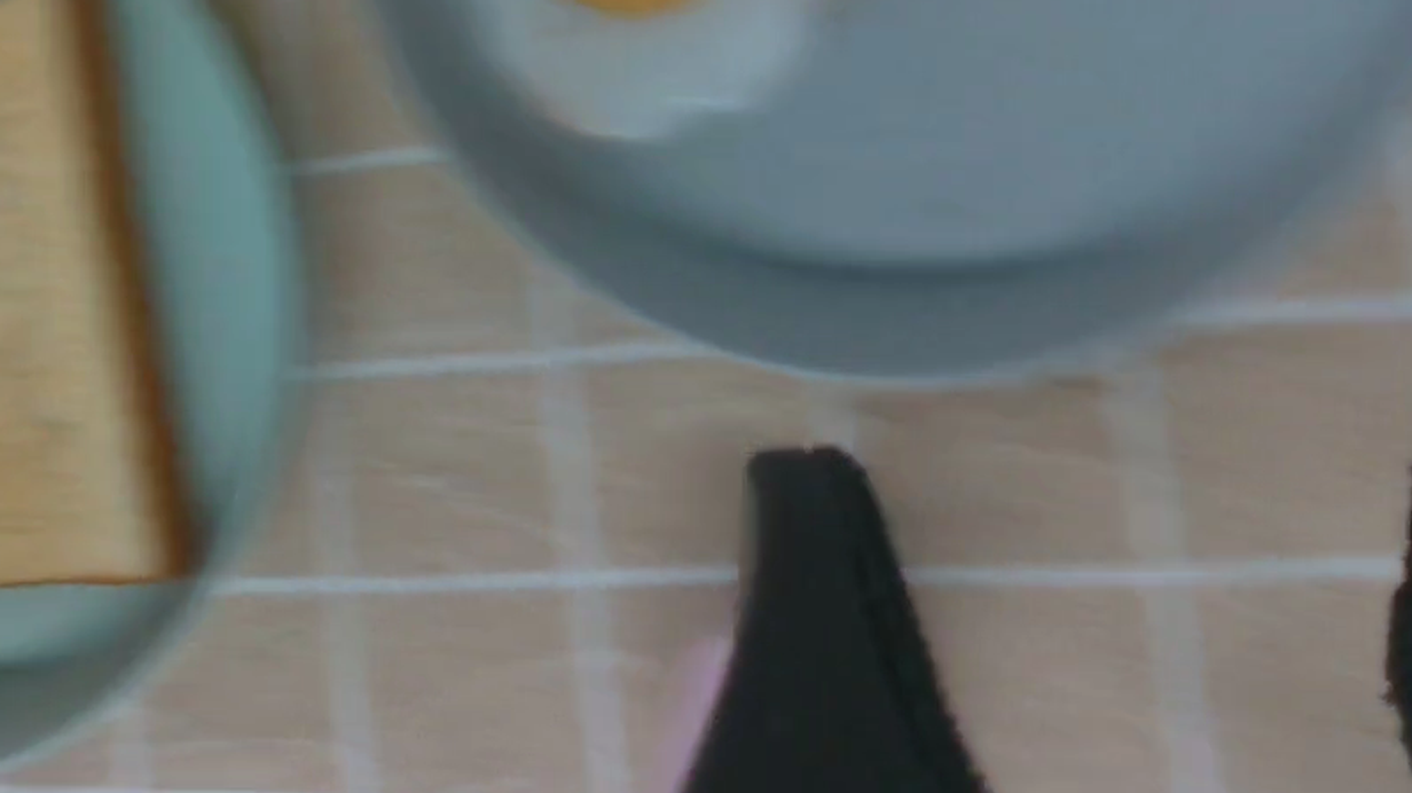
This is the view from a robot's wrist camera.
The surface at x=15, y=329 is 1.8cm above the table.
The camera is 28.7cm above the table.
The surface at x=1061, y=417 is 0.0cm above the table.
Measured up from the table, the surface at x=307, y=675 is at 0.0cm.
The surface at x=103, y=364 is 1.7cm above the table.
